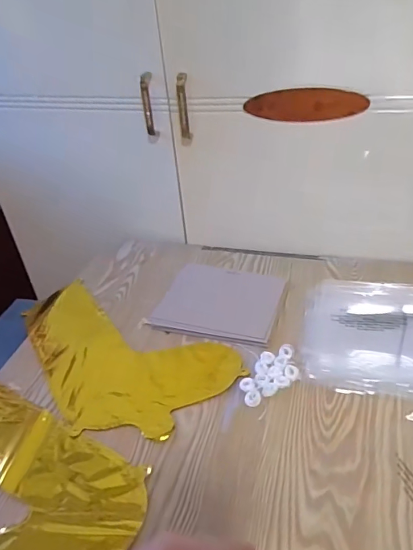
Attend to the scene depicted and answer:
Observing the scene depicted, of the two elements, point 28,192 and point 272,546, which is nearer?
point 272,546

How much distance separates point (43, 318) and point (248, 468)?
1.513 feet

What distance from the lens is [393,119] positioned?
2.469 ft

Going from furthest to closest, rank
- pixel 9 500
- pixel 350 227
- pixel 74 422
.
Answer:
pixel 350 227
pixel 74 422
pixel 9 500

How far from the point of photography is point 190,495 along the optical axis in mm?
475

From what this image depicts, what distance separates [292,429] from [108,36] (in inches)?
48.08

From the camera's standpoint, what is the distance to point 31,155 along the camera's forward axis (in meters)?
1.184

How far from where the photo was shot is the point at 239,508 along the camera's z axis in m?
0.458

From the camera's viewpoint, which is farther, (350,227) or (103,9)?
(103,9)

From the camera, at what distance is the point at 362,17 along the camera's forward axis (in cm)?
70.1

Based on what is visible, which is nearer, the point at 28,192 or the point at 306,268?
the point at 306,268

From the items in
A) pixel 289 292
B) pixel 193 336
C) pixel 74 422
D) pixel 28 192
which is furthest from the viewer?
pixel 28 192

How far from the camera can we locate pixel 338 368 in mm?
612

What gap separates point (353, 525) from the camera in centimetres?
43.3

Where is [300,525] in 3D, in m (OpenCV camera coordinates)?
(0.098, 0.259, 0.437)

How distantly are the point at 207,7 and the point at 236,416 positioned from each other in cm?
61.6

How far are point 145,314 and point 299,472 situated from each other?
0.375 metres

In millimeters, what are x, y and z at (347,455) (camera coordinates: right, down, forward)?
(166, 212, 498)

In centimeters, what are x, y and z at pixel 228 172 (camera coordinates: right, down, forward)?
(4.3, -19.6, 87.3)

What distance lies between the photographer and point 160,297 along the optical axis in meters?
0.790

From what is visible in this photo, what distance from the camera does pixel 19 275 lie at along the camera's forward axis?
1.148m

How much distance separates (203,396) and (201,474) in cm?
11.2

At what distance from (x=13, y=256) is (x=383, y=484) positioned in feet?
3.282
